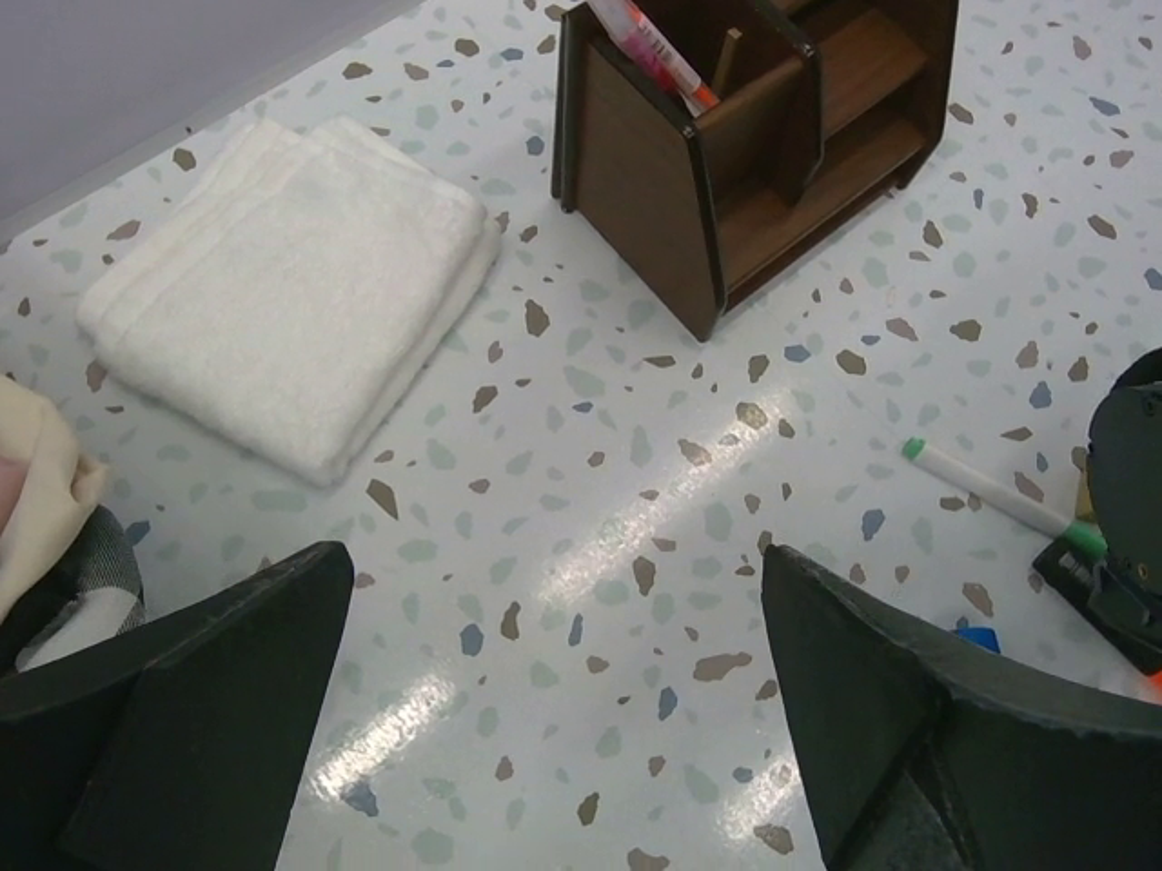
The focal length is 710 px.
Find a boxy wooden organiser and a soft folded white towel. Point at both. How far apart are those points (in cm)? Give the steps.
Boxy wooden organiser: pixel (636, 182), depth ≈ 36.4 cm
Soft folded white towel: pixel (291, 300), depth ≈ 39.0 cm
Offset across the image ≈ 19.7 cm
Depth offset = 39.0 − 36.4 = 2.6 cm
Total distance = √(offset across the image² + depth offset²) = √(19.7² + 2.6²) = 19.9 cm
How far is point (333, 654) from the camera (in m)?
0.138
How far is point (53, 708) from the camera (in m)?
0.067
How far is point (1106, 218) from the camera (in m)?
0.458
